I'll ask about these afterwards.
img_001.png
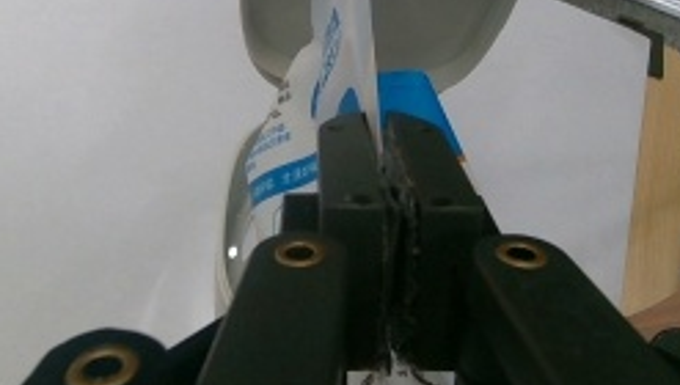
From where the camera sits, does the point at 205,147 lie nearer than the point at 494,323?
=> Nope.
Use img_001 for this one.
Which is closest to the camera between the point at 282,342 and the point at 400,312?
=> The point at 282,342.
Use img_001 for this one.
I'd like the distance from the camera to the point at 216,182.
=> 11.4 inches.
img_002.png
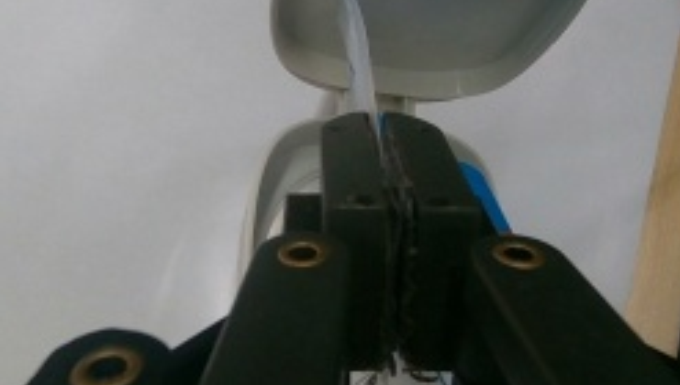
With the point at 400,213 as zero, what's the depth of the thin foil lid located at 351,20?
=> 2.3 inches.
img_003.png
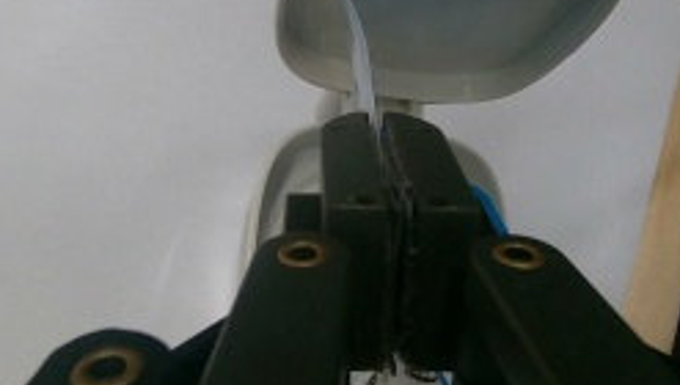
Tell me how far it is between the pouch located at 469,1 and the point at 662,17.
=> 10.4 inches.
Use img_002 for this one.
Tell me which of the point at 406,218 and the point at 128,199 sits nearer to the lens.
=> The point at 406,218.
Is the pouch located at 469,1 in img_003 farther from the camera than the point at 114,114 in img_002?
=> Nope.
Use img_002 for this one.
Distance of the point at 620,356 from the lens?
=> 2.5 inches.
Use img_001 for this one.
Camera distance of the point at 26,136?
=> 11.2 inches.
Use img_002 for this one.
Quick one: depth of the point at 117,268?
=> 10.0 inches.
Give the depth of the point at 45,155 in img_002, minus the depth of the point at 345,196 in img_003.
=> 6.8 inches.
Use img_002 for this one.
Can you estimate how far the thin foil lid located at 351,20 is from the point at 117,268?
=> 6.3 inches.
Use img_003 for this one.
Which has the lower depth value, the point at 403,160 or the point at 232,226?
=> The point at 403,160.
